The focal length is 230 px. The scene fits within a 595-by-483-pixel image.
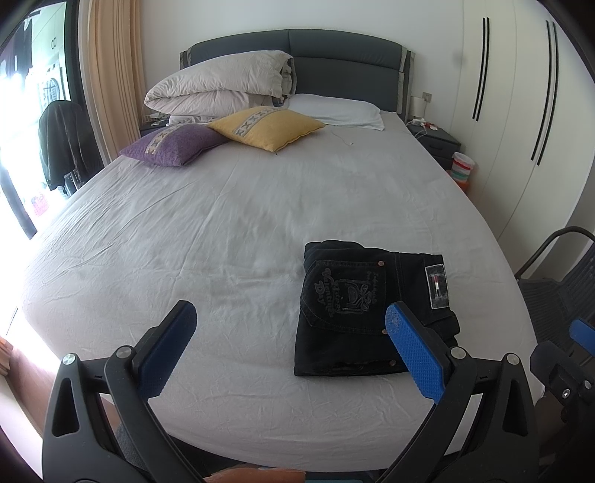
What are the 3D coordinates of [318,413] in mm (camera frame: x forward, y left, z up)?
(249, -35, -234)

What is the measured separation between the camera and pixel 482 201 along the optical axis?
1.32m

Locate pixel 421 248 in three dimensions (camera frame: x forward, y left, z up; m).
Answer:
(0.492, -0.311, -0.017)

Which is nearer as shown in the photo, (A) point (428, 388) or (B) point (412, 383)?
(A) point (428, 388)

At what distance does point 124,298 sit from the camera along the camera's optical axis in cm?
38.3

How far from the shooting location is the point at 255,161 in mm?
835

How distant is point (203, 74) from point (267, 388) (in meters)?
1.64

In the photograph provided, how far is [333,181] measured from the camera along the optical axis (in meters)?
0.72

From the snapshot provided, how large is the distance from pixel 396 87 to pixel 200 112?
155.5 cm

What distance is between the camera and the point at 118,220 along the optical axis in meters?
0.59

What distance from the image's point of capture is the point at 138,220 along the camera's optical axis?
1.928 feet

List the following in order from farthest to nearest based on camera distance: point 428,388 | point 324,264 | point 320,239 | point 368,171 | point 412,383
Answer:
point 368,171
point 320,239
point 324,264
point 412,383
point 428,388

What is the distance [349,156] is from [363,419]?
89.9 cm

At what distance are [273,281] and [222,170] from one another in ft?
1.77

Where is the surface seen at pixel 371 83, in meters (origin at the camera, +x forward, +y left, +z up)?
(1.466, -0.639, 1.284)

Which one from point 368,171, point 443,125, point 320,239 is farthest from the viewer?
point 443,125

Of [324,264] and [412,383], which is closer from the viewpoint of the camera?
[412,383]

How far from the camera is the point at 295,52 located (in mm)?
1414

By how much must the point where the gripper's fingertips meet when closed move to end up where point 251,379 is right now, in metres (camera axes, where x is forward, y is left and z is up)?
(0.160, 0.059, -0.166)

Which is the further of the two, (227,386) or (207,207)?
(207,207)

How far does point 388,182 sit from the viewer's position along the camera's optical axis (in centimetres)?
73.1

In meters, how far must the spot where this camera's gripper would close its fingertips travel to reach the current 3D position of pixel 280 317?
0.26

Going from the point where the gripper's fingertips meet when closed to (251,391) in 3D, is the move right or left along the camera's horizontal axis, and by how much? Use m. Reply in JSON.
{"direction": "left", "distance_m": 0.058}

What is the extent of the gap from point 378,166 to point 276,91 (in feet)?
2.89

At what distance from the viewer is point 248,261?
47.2cm

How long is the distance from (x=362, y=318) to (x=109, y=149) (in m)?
2.42

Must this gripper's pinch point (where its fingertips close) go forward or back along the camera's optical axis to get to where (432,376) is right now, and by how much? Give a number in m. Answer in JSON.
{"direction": "back", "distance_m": 0.069}
